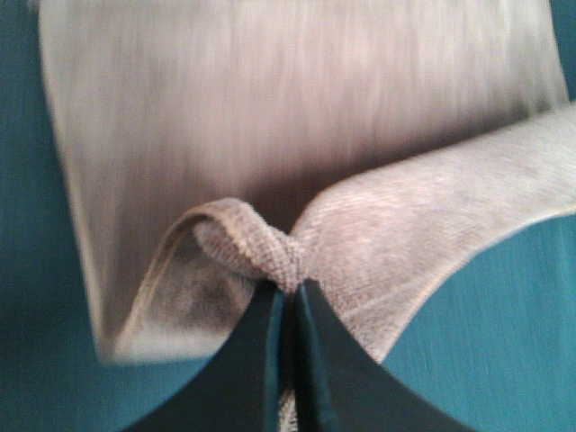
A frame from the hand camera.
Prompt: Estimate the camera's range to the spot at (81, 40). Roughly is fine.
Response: 0.19 m

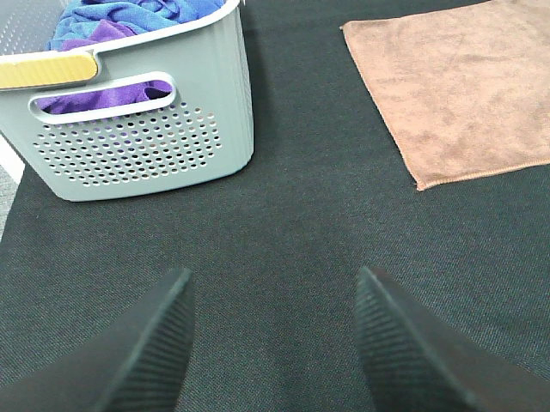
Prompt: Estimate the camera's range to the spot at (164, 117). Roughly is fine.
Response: 0.38 m

